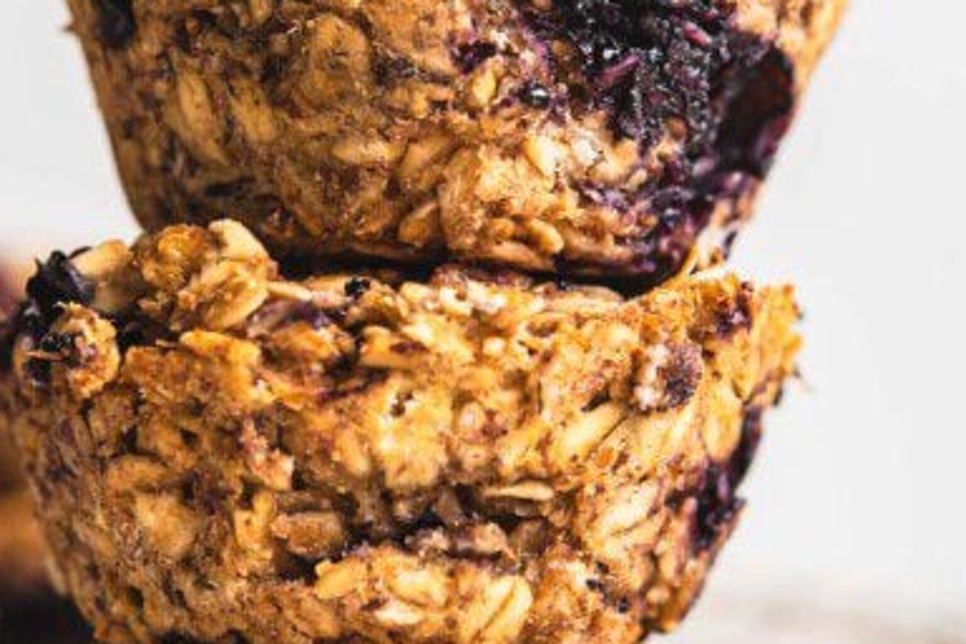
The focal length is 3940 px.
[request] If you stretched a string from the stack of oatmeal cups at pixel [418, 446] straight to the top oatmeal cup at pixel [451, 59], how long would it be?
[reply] about 3.4 cm
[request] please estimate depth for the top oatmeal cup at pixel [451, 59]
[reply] about 34.2 cm
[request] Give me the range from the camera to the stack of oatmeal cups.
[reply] about 33.8 cm
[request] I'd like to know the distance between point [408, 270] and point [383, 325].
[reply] about 1.4 cm
